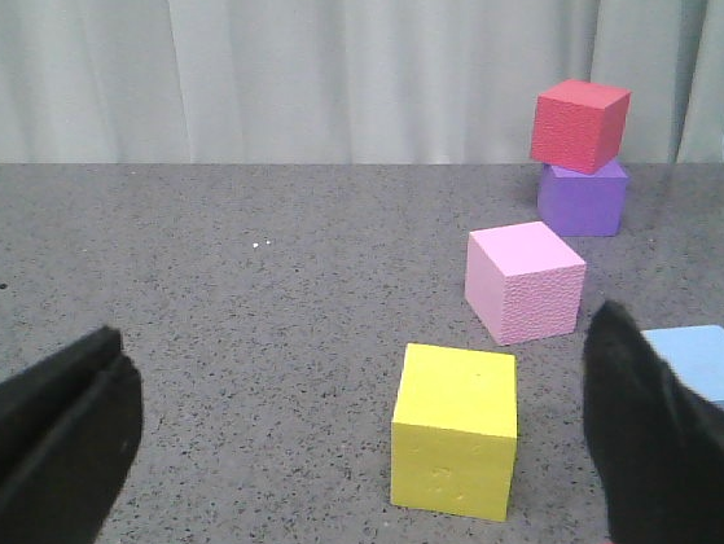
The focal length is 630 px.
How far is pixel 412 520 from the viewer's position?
33.7 cm

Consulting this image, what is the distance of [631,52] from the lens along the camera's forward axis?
63.6 cm

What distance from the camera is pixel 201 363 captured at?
0.44m

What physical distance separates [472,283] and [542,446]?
13.9cm

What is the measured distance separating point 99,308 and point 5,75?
357mm

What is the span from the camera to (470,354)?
1.147 ft

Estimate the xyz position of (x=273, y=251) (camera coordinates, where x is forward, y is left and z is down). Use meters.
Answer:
(0.564, 0.078, -0.018)

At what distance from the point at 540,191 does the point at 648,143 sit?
0.614 feet

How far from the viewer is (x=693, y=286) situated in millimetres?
505

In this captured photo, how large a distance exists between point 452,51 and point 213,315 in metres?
0.37

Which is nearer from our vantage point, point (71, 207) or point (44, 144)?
point (71, 207)

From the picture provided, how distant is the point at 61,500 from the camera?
7.7cm

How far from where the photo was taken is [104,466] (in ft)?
0.28

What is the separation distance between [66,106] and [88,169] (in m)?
0.07

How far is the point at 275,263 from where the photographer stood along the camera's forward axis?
0.55 meters

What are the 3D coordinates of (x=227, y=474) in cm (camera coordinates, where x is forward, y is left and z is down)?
(36.4, 7.5, 11.3)

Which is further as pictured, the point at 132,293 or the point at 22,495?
the point at 132,293

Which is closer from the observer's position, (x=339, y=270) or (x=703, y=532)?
(x=703, y=532)

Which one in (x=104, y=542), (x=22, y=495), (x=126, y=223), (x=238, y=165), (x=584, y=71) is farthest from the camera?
(x=238, y=165)

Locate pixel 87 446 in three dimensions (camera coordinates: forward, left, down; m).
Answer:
(0.082, 0.034, 0.022)

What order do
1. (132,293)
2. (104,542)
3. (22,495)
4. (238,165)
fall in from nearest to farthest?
1. (22,495)
2. (104,542)
3. (132,293)
4. (238,165)

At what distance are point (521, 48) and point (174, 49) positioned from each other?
0.36m

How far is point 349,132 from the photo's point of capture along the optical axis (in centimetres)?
70.7
